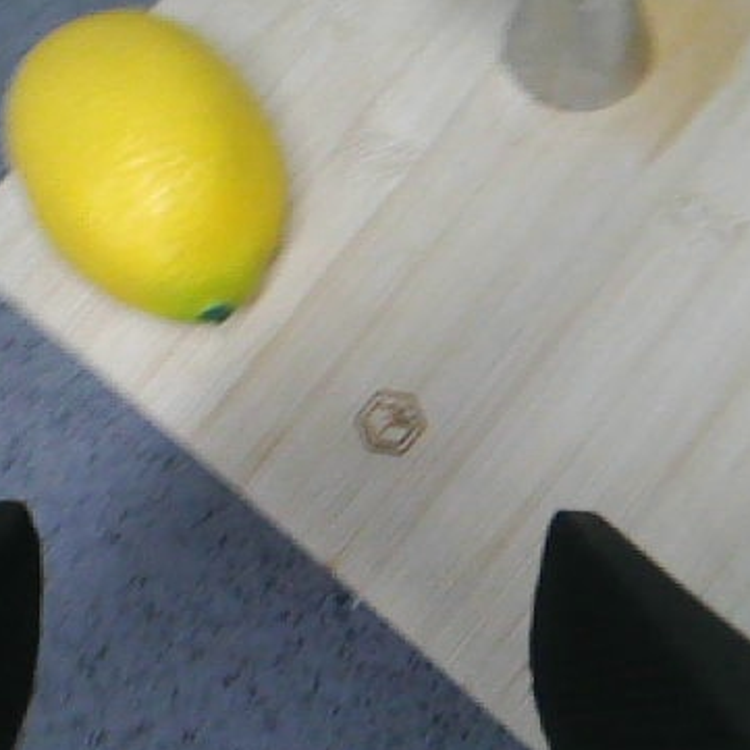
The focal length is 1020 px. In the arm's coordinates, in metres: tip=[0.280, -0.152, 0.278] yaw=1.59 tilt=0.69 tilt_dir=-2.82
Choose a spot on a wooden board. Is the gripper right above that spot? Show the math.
Wooden board: pixel (663, 312)
Spot straight below the gripper: (411, 591)
Error right in the picture ≈ 0.065 m
Error up in the picture ≈ 0.070 m
Picture right, in the arm's axes = (cos(yaw), sin(yaw)) = (cos(1.59), sin(1.59)) = (-0.019, 1.000)
Picture up, in the arm's axes = (-sin(yaw), cos(yaw)) = (-1.000, -0.019)
Move = error right × picture right + error up × picture up = 0.065 × (-0.019, 1.000) + 0.070 × (-1.000, -0.019) = (-0.071, 0.064) m
Goal = tip + move = (0.280, -0.152) + (-0.071, 0.064) = (0.209, -0.088) m
Distance to move = √((-0.071)² + 0.064²) = 0.096 m
Lined up (within 0.02 m)? 0.096 ≥ 0.02, so no
